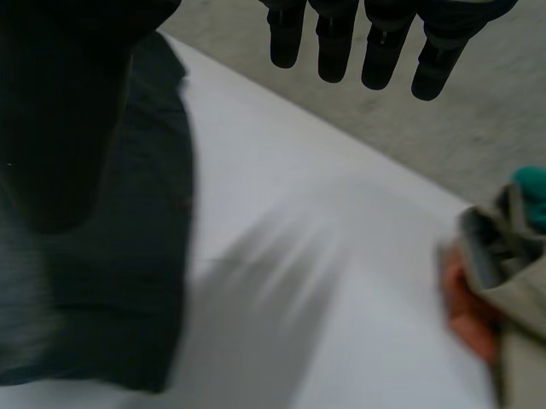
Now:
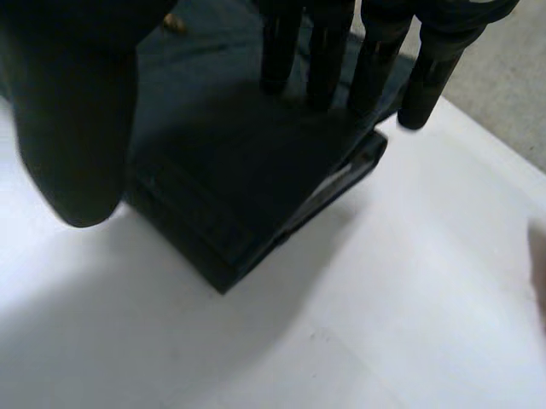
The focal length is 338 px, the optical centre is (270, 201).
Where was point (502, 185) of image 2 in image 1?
[413, 213]
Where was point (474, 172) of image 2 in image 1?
[389, 207]
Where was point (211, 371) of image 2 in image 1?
[206, 390]
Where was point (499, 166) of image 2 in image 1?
[411, 197]
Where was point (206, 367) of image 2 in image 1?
[203, 389]
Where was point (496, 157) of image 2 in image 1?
[408, 188]
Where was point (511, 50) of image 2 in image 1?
[404, 103]
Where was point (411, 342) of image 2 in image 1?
[341, 350]
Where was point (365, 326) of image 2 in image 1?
[307, 344]
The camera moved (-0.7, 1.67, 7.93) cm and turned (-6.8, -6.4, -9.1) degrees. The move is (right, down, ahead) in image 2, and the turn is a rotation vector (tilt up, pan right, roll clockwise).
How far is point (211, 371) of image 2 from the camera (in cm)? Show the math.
Match in image 1: (206, 390)
Lens distortion: small
Without the rotation = (206, 390) rotated by (6.8, 6.4, 9.1) degrees = (223, 329)
Parallax in y = 329 - 371 = -42 px
Pixels from centre = 329 - 201 = 128 px
Depth = (focal length × move down - pixels from centre × move ahead) / parallax = (338 × 1.67 - 128 × 7.93) / (-42) = (564.46 - 1015.04) / (-42) = -450.58 / (-42) = 10.7 cm
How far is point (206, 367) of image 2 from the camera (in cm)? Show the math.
Match in image 1: (203, 389)
Lens distortion: small
Without the rotation = (203, 389) rotated by (6.8, 6.4, 9.1) degrees = (220, 328)
Parallax in y = 328 - 367 = -39 px
Pixels from centre = 328 - 201 = 127 px
Depth = (focal length × move down - pixels from centre × move ahead) / parallax = (338 × 1.67 - 127 × 7.93) / (-39) = (564.46 - 1007.11) / (-39) = -442.65 / (-39) = 11.3 cm
